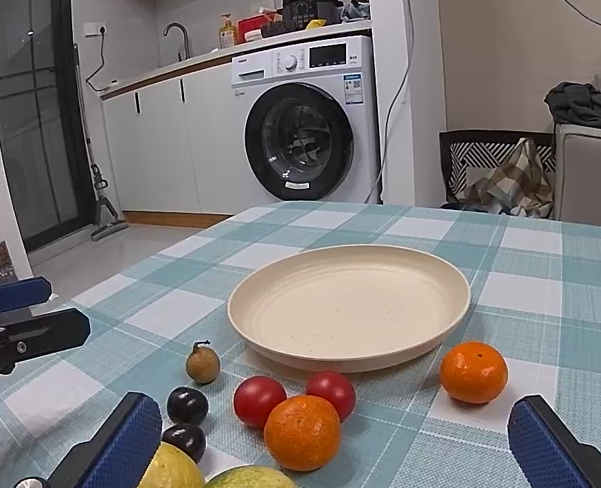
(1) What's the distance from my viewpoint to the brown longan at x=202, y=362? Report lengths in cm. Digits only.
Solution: 27.7
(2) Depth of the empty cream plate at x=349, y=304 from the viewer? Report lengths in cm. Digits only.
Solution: 36.4
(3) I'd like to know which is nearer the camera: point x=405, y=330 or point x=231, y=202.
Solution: point x=405, y=330
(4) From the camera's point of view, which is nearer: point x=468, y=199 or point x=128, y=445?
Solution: point x=128, y=445
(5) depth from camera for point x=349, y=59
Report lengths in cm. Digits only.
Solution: 140.1
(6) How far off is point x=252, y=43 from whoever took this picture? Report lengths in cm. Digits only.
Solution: 163.6
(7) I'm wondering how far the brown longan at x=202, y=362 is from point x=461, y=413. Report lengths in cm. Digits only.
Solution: 17.4
